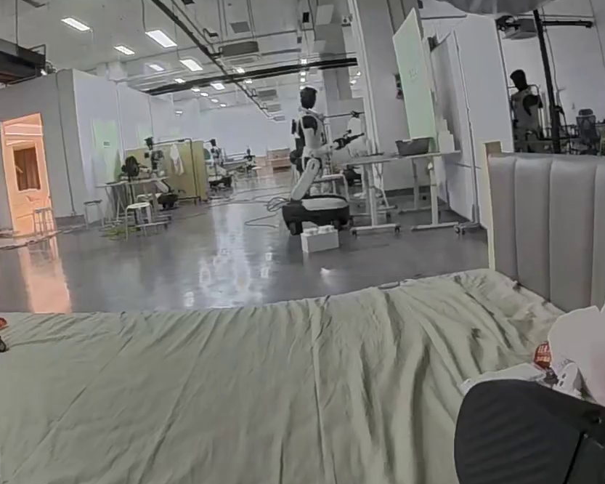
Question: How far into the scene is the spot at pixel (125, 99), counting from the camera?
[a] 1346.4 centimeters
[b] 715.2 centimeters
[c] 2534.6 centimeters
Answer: b

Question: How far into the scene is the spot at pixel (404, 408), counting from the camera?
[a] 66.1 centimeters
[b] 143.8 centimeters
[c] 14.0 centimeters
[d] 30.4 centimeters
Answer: a

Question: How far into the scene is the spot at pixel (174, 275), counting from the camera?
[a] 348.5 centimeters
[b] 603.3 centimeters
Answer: a

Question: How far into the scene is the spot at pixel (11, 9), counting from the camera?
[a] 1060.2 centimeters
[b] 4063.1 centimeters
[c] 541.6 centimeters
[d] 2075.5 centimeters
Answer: c

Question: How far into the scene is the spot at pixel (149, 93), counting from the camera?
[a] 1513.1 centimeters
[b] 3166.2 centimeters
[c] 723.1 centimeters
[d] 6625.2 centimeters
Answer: c

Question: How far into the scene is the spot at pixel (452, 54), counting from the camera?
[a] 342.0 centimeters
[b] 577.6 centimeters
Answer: a

